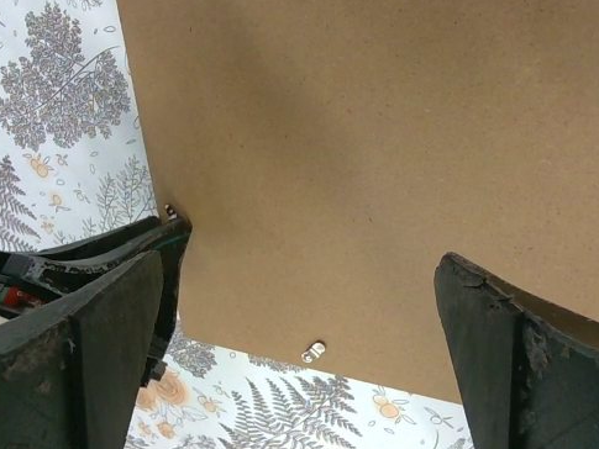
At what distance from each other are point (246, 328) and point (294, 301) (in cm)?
5.0

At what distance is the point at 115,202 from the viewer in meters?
0.343

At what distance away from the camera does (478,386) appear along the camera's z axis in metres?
0.116

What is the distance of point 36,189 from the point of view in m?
0.372

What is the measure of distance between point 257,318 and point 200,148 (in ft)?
0.398

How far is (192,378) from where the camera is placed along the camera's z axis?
39.2 centimetres

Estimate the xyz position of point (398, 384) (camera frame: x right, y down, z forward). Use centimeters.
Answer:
(6.2, 10.0, 30.7)

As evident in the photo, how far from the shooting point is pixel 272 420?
14.71 inches

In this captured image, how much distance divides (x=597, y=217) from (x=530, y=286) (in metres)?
0.048

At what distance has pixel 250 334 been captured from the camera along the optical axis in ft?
1.119

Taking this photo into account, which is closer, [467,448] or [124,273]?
[124,273]

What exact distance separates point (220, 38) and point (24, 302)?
0.526 ft

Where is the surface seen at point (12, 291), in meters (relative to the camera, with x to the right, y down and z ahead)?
(-0.123, 0.029, 0.208)

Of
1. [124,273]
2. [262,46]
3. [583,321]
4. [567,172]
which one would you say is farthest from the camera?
[262,46]

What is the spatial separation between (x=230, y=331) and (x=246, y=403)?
70mm

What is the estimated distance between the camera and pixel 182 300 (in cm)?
35.5

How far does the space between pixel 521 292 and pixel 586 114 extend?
13.4cm

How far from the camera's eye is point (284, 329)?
326mm

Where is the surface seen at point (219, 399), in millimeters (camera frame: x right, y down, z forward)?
(-64, 139, 390)

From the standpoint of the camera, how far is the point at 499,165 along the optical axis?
0.226 meters

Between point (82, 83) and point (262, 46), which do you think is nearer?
point (262, 46)

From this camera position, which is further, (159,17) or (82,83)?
(82,83)

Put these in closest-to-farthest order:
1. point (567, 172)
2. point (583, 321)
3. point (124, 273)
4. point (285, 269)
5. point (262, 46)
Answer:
point (583, 321) → point (124, 273) → point (567, 172) → point (262, 46) → point (285, 269)
